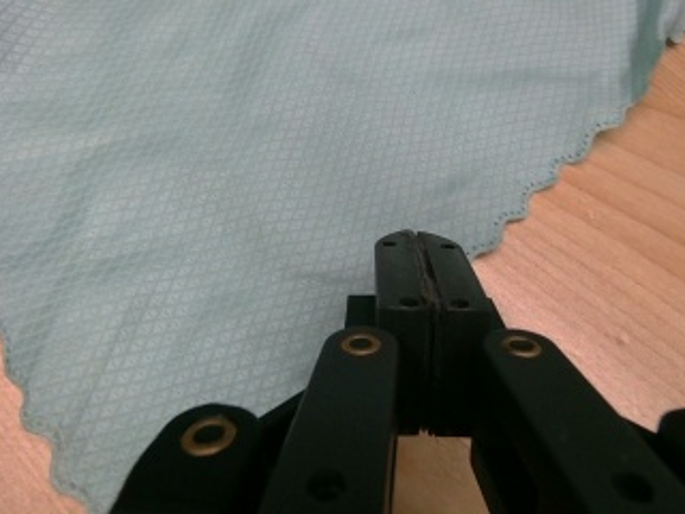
ok so the surface at (309, 279) and the surface at (407, 315), which one is further away from the camera in this shot
Options: the surface at (407, 315) | the surface at (309, 279)
the surface at (309, 279)
how far away is the surface at (97, 225) from the camera in this shot
Options: 11.9 cm | 1.6 cm | 3.1 cm | 6.1 cm
11.9 cm
Need to know the nearer one: the surface at (20, 97) or the surface at (668, 478).
Options: the surface at (668, 478) | the surface at (20, 97)
the surface at (668, 478)
Tell me how far into the scene the surface at (651, 69) sits, measured from the camera.
Options: 9.6 cm | 20.8 cm | 14.1 cm
14.1 cm
